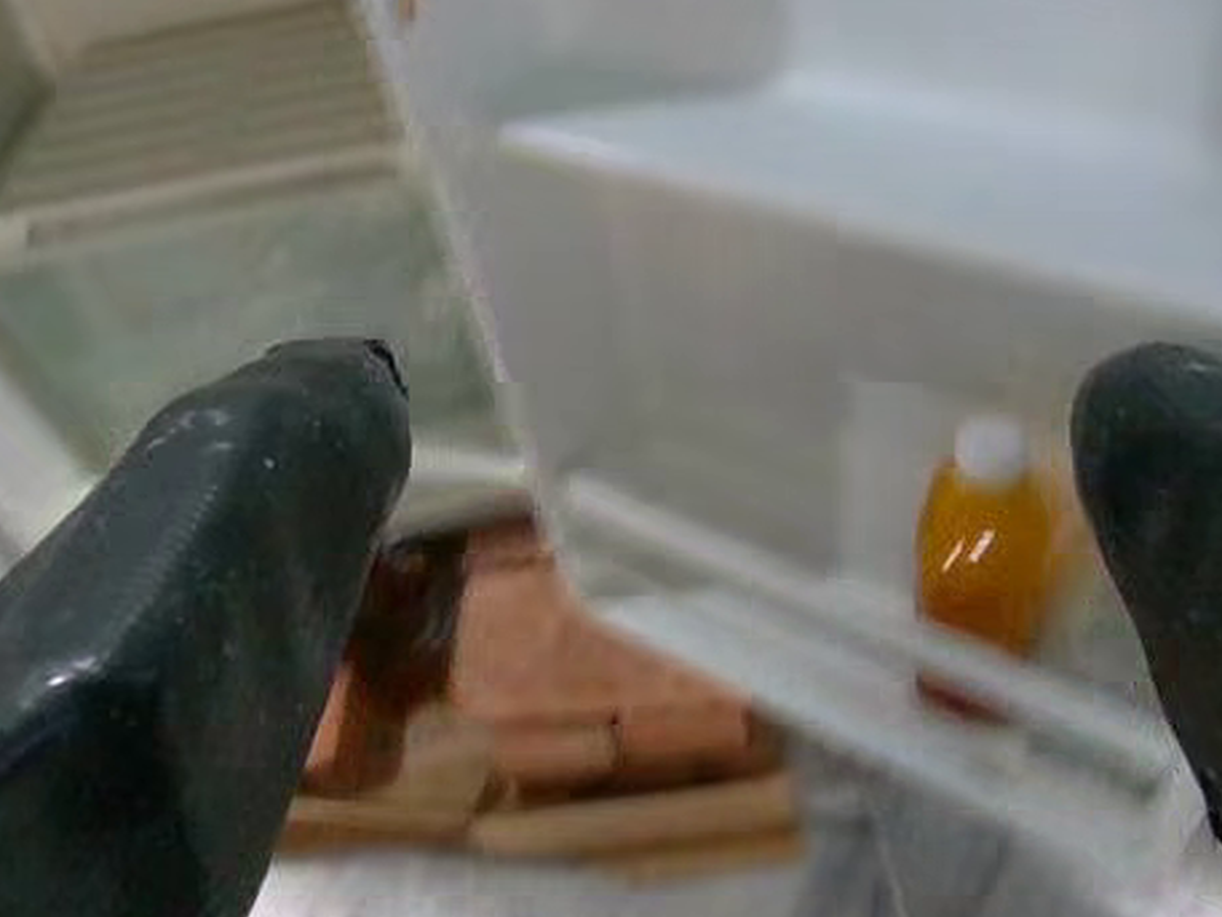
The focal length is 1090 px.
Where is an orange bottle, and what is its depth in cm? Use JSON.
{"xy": [988, 549], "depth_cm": 45.7}
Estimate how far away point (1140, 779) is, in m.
0.446
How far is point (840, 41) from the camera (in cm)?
38.8
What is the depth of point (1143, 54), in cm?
33.2
